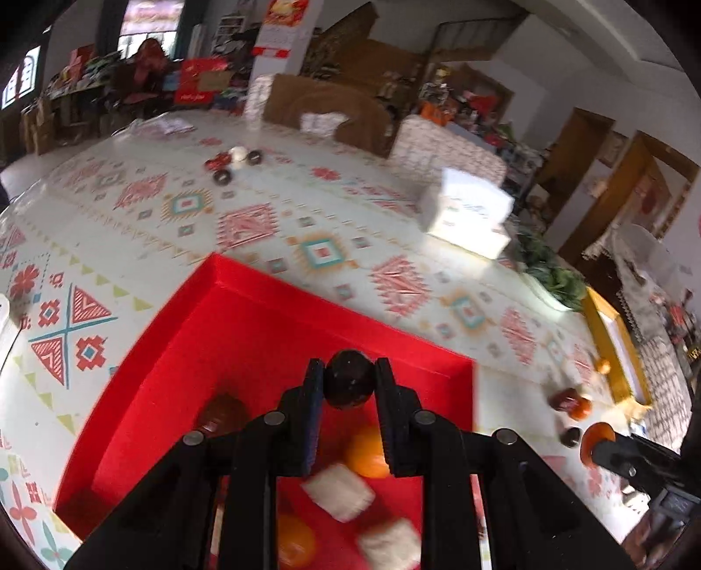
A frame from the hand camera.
1. Give me the range from the camera to the spot at (354, 446). (Unit: inches) Just the number.
5.5
2. Quick one: depth of the spot at (175, 337) (inches)? Just the number.
6.7
3. What depth does the camera see the spot at (571, 355) at (inches)? Just the number.
13.0
4. the depth at the spot at (171, 208) (inches)? Just the number.
10.3
5. How far back from the lens is the spot at (240, 376) (inches)? Just the number.
6.7
6. From where this photo was taken, how far away is the spot at (431, 114) (inches)? Just the number.
78.4
7. What is the depth value of the spot at (228, 404) (inches)? Just the number.
5.3
